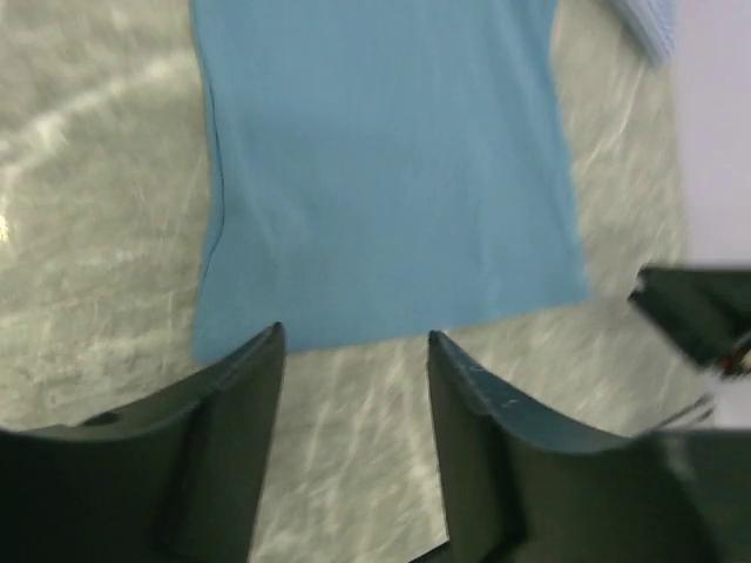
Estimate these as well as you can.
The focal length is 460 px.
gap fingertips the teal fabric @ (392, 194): 18.2 cm
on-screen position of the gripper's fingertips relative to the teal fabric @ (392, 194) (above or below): below
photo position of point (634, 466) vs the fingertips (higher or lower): lower
